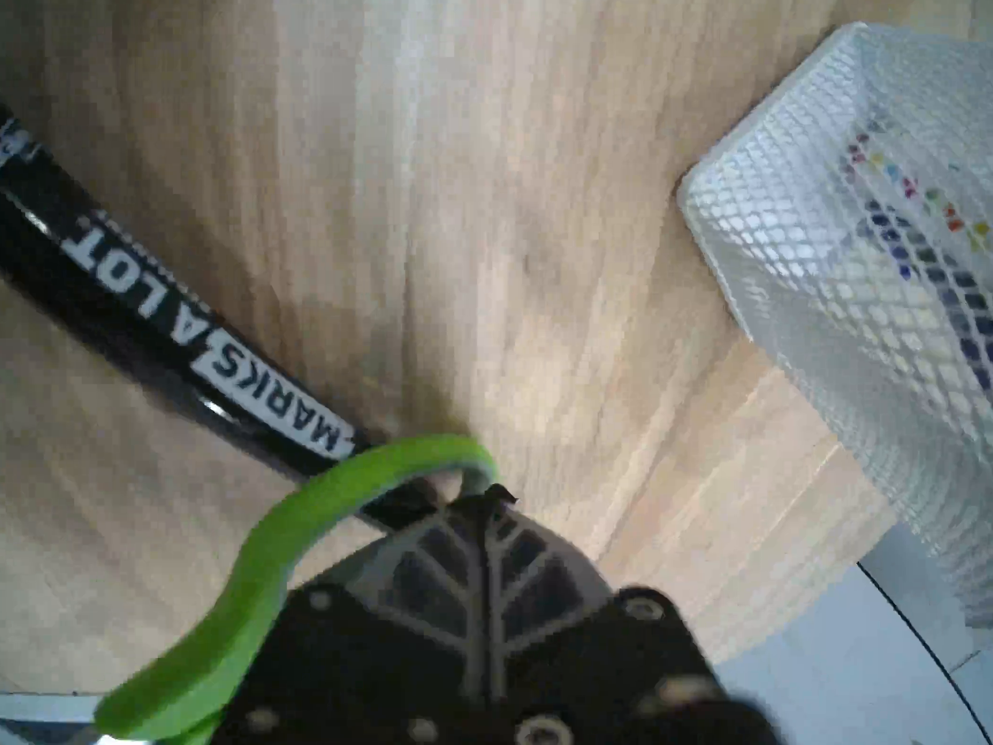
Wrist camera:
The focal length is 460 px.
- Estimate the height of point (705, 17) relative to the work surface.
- 0.0cm.
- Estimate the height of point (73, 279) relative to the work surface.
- 1.7cm.
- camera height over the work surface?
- 8.9cm.
